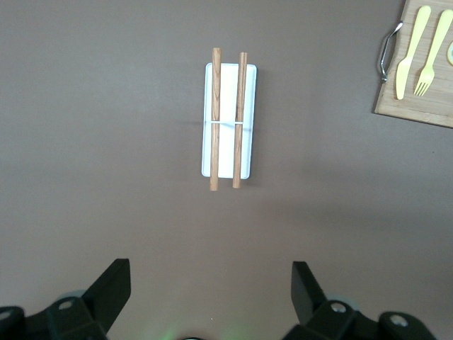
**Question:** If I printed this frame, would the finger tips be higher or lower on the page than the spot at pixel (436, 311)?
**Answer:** Higher.

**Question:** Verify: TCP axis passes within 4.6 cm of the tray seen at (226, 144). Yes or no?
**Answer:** No.

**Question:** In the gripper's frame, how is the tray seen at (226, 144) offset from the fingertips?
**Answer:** Right by 0.6 cm, then up by 8.5 cm, then forward by 42.5 cm.

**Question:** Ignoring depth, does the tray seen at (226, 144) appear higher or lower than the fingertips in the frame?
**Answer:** Higher.

